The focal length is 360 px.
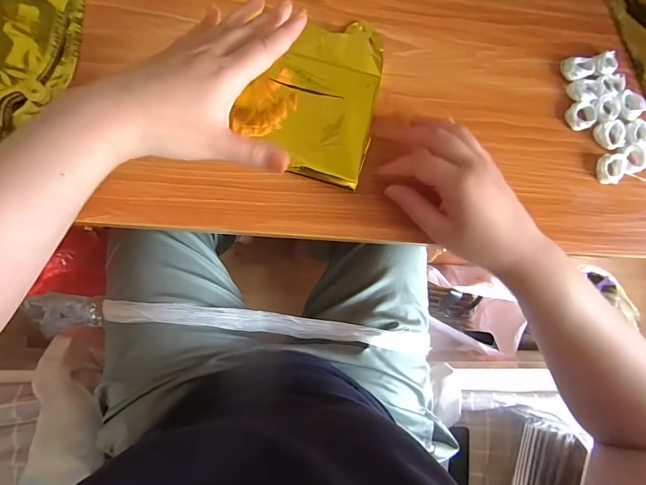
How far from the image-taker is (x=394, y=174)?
0.317 m

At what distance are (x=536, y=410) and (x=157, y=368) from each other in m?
0.678

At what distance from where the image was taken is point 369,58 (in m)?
0.344

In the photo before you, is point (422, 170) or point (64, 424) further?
point (64, 424)

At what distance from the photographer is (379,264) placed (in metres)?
0.553

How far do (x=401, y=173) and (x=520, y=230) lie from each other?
4.12 inches

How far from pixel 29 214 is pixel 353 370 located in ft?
1.330

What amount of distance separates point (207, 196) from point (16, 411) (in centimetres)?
53.5

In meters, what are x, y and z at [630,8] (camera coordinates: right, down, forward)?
(0.351, -0.268, 0.411)

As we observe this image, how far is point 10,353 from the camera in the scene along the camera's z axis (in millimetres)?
931

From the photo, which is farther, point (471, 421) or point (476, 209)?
point (471, 421)

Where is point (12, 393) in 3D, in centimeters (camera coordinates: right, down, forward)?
(-49.5, 24.1, 57.3)

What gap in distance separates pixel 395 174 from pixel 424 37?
159mm

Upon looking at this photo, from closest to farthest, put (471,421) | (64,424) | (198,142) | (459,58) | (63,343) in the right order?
(198,142) < (459,58) < (64,424) < (63,343) < (471,421)

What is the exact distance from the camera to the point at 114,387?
0.487 meters

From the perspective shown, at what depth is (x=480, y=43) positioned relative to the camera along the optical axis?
373mm

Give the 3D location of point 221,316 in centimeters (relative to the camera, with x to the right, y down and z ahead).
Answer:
(-14.8, 10.8, 52.4)

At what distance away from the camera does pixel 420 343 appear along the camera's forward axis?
0.567 metres

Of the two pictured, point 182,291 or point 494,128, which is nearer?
point 494,128

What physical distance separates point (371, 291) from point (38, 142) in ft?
1.391

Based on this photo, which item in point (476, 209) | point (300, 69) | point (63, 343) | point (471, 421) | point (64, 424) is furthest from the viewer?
point (471, 421)

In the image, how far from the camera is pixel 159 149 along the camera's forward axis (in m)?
0.247

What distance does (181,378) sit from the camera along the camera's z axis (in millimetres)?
474
